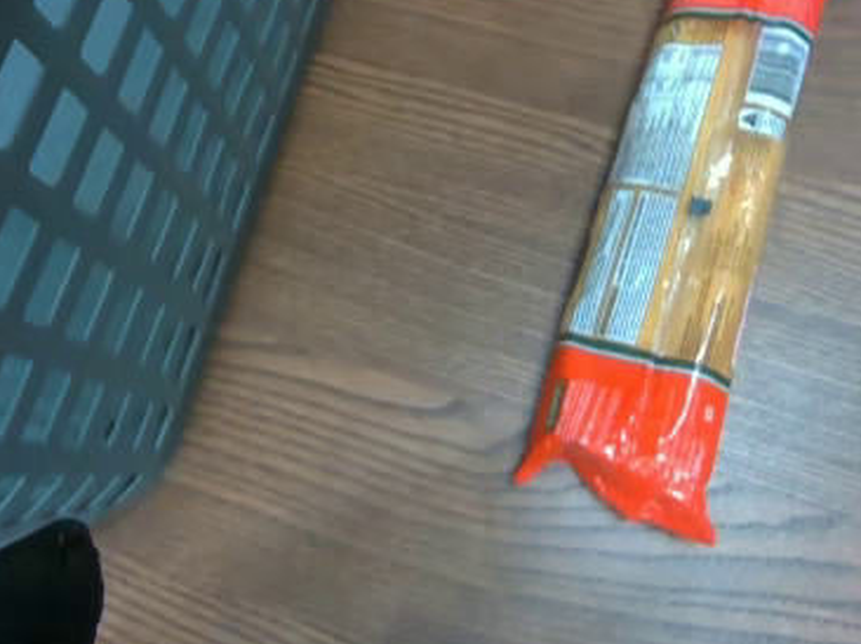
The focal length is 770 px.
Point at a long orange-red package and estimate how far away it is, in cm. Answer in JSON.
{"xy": [629, 421], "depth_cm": 32.5}
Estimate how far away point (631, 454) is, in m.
0.322
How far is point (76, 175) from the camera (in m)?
0.220
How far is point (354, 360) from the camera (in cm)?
37.8
